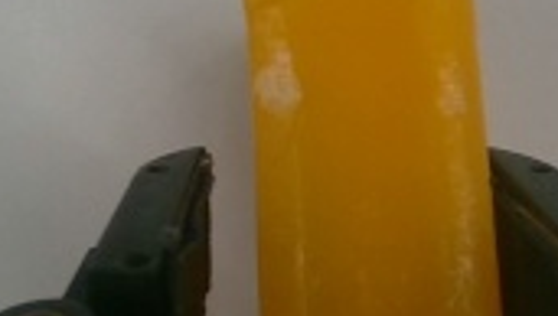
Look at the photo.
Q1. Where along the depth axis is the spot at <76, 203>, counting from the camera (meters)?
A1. 0.150 meters.

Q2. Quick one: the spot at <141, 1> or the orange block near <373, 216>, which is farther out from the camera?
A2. The spot at <141, 1>.

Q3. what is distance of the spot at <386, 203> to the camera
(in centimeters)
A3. 7.9 centimeters.

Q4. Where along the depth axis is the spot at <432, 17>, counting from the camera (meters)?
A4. 0.079 meters.

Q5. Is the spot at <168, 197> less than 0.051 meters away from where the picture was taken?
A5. No.

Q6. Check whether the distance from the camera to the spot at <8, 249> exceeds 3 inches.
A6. Yes.

